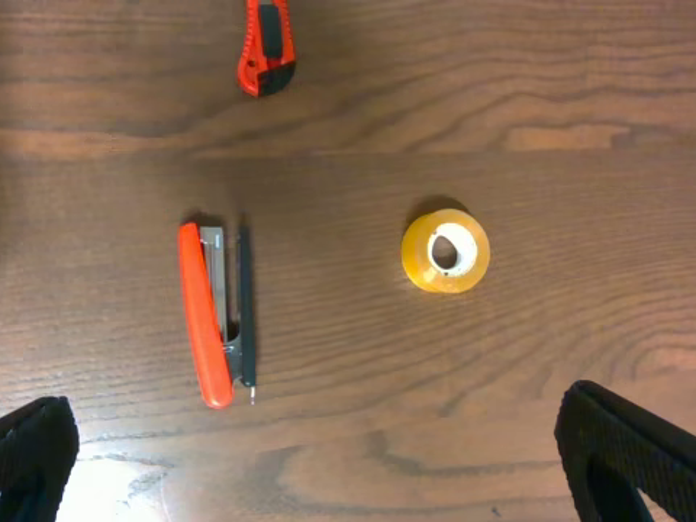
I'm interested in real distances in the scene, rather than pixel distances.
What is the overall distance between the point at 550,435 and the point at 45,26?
317 mm

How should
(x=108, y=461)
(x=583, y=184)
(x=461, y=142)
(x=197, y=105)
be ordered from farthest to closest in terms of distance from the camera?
(x=583, y=184)
(x=461, y=142)
(x=197, y=105)
(x=108, y=461)

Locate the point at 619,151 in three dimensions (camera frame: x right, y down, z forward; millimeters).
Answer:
(214, -87, 395)

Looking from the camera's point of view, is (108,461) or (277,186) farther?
(277,186)

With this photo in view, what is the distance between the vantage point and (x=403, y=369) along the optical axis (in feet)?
1.03

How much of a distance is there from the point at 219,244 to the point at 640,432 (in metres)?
0.23

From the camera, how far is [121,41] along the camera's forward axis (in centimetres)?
26.8

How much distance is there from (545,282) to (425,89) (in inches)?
6.47

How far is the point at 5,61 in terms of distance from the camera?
0.24 metres

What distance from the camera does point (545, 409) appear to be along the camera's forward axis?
90 millimetres

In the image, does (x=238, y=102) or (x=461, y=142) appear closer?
(x=238, y=102)

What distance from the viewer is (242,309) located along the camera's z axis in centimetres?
27.5

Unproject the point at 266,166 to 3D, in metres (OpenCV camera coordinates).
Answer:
(-0.052, -0.060, 0.293)

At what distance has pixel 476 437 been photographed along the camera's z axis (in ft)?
1.08

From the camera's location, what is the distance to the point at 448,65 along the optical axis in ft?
1.14

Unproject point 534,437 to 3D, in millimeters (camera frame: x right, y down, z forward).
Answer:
(35, 34, 94)

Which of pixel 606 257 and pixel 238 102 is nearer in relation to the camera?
pixel 238 102

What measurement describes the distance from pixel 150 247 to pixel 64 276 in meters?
0.05

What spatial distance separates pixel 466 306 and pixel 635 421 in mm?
263

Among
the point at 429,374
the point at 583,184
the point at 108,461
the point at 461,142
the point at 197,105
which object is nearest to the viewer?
the point at 108,461

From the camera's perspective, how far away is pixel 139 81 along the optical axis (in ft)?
0.89

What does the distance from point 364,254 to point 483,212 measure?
0.317 feet

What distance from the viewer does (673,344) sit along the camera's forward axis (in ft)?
1.30
